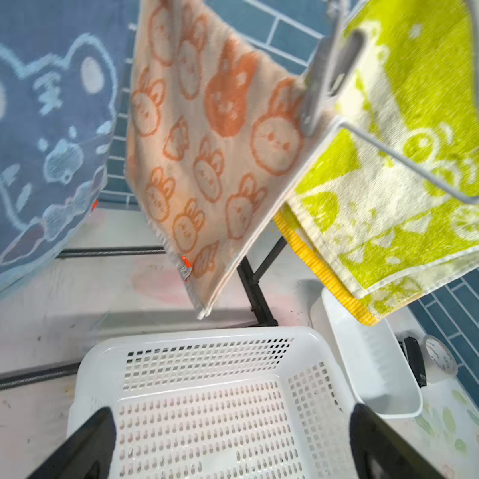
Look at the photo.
To reach the orange bunny towel at (220, 152), the yellow-green towel at (383, 235) would have to move horizontally in the image, toward the left.
The answer for where the orange bunny towel at (220, 152) is vertically in the image relative to the yellow-green towel at (383, 235) is up.
